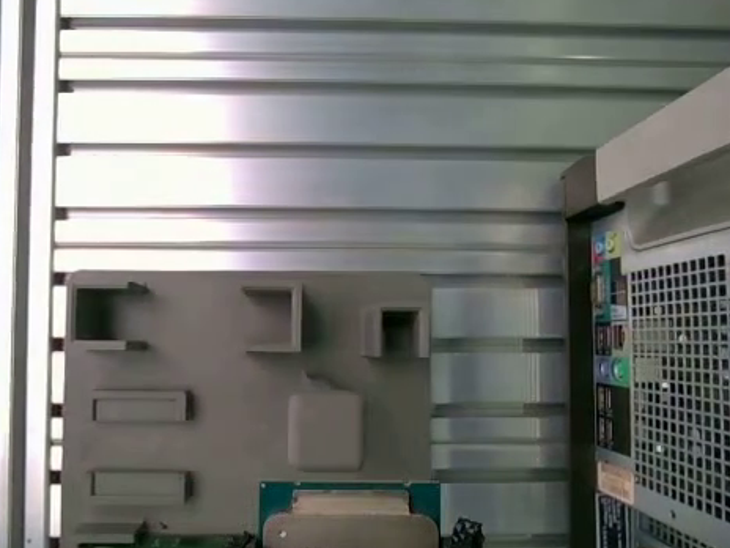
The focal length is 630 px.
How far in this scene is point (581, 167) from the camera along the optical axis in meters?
0.366

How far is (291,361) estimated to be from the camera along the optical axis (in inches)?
14.48

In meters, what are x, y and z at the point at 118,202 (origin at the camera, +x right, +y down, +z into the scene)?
(-0.151, -0.044, 0.374)

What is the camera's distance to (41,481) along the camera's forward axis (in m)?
0.351

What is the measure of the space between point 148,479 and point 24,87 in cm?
25.2

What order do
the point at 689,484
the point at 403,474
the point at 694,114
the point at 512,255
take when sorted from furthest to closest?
the point at 512,255 → the point at 403,474 → the point at 689,484 → the point at 694,114

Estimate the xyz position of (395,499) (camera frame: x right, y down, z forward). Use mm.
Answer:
(8, 58, 157)

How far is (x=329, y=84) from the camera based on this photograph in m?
0.395

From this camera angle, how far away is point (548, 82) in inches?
16.14

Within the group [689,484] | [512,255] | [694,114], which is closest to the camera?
[694,114]

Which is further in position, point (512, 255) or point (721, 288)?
point (512, 255)

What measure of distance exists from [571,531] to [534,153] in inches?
9.08

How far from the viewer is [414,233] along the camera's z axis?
15.42 inches

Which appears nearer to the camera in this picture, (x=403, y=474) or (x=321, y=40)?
(x=403, y=474)

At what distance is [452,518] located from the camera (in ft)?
1.229

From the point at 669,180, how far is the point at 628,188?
2.2cm

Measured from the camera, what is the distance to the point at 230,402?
36.2cm

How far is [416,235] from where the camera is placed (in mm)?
392

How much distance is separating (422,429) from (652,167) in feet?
0.612

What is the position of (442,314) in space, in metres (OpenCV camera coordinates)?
(0.047, 0.025, 0.388)

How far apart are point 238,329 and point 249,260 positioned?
0.043 meters

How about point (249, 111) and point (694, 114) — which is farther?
point (249, 111)

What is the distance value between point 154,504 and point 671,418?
274 mm
